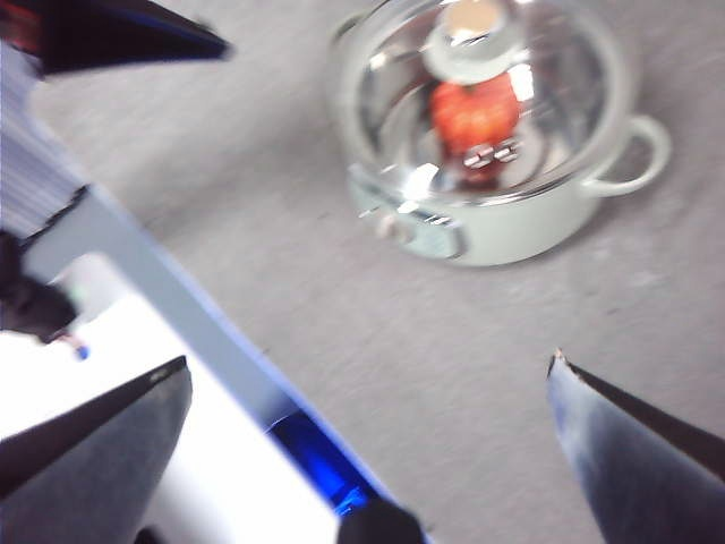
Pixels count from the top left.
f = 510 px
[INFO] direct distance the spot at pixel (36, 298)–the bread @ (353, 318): not visible
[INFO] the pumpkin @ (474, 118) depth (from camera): 44.0 centimetres
